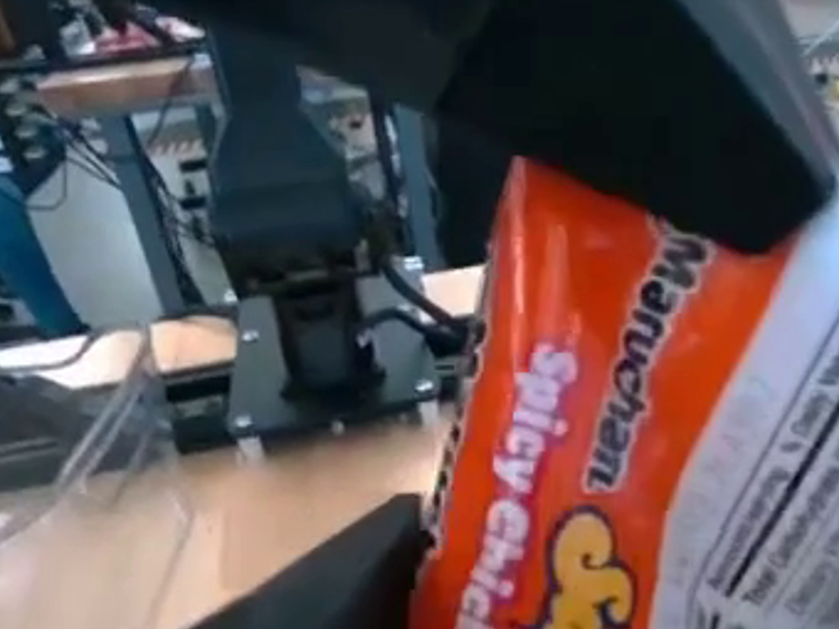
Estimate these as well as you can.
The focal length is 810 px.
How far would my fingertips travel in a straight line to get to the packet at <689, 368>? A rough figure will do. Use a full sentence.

Measured from the fingertips, the packet at <689, 368> is 0.04 m away.

